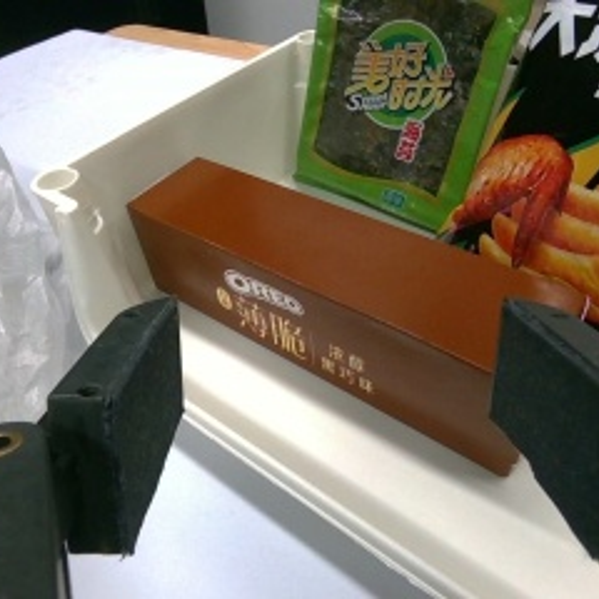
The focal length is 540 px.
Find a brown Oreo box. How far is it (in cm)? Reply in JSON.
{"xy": [355, 295], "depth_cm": 18.9}
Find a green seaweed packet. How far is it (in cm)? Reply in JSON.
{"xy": [410, 56], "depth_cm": 26.0}
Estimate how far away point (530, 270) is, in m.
0.200
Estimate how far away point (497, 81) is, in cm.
23.9
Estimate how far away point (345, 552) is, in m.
0.180
